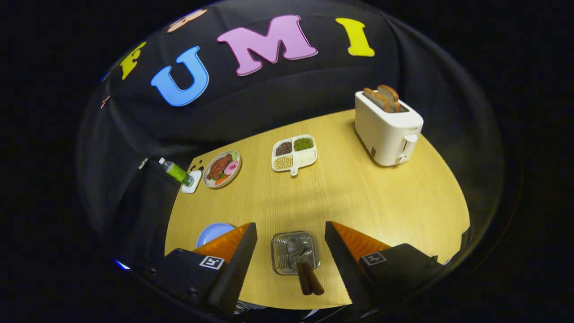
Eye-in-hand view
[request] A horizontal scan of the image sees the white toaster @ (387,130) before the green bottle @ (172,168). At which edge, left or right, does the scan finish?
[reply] Left
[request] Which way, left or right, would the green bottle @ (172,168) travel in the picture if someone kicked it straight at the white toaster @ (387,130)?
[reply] Right
